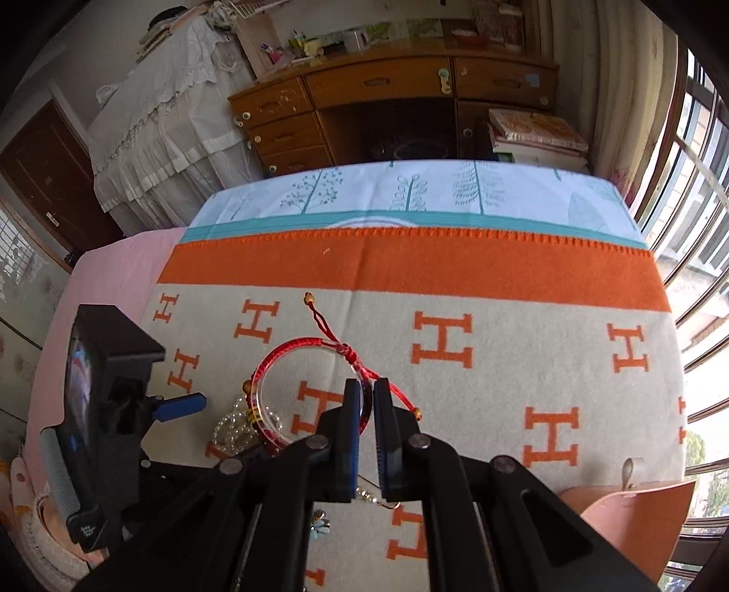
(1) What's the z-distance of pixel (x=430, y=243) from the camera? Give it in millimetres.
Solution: 251 millimetres
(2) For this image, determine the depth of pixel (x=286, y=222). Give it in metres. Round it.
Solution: 0.32 metres
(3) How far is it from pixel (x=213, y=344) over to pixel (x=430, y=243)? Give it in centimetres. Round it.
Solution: 24 centimetres
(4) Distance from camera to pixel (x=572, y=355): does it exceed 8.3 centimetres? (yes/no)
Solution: Yes
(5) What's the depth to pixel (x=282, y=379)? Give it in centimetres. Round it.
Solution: 22 centimetres
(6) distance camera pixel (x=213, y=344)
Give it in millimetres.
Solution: 256 millimetres
